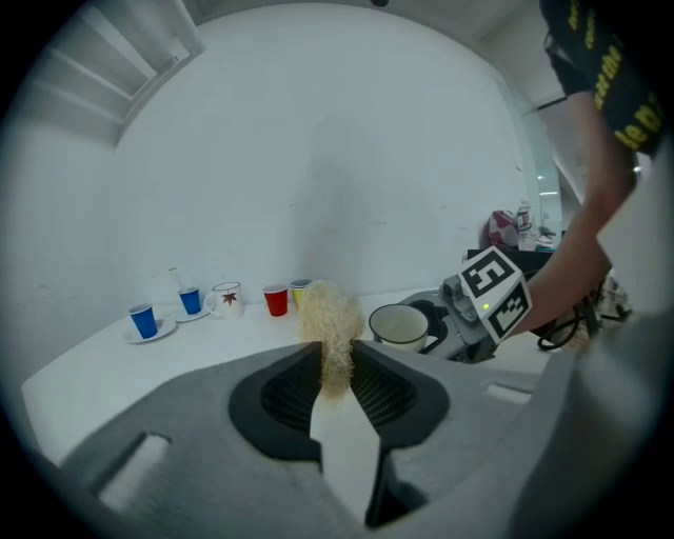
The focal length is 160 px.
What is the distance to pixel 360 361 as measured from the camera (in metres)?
0.089

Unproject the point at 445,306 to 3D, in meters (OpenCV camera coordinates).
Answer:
(0.151, 0.054, 0.190)

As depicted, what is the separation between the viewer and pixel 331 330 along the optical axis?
0.114 metres

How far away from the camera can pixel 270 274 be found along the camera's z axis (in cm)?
50.1

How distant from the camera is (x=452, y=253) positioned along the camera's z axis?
57.9cm

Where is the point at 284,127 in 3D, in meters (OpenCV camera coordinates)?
(-0.172, -0.468, 0.414)

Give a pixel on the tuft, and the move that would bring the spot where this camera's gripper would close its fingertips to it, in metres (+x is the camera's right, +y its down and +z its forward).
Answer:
(329,322), offset (-0.014, -0.011, 0.008)

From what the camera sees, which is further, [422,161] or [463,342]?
[422,161]

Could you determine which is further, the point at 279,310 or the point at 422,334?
the point at 279,310

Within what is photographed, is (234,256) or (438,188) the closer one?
(234,256)

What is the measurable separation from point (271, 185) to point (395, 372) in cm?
54.7

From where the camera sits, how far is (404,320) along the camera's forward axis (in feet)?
0.677

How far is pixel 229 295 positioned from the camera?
369 millimetres

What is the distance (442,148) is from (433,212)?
11.38 inches

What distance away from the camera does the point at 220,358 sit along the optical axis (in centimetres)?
25.2

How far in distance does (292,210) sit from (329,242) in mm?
157

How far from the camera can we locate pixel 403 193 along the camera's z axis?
0.509 meters

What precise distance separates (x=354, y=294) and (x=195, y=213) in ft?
2.068
